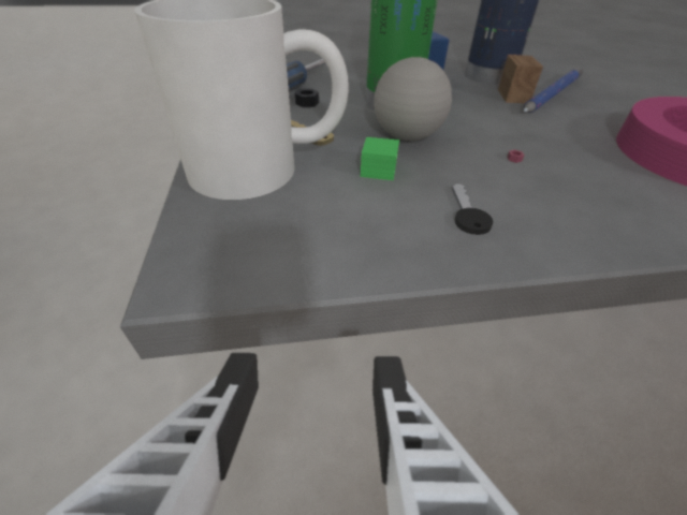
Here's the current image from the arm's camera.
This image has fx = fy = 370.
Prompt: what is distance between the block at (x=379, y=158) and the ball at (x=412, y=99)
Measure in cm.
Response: My estimate is 5 cm.

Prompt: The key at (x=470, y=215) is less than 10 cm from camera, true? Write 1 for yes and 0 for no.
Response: 0

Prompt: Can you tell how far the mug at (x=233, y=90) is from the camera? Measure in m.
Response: I'd say 0.18 m.

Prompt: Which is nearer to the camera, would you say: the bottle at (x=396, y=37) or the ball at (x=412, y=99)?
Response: I'd say the ball.

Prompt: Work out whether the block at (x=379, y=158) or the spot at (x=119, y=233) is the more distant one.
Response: The spot at (x=119, y=233), it's more distant.

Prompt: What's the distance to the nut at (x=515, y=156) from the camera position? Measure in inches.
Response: I'd estimate 10 in.

